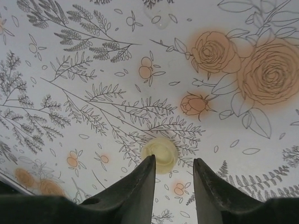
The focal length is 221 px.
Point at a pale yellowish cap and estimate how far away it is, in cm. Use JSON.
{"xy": [160, 154], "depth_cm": 18.8}
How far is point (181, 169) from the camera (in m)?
0.193
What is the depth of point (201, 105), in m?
0.165
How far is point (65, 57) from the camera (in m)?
0.184
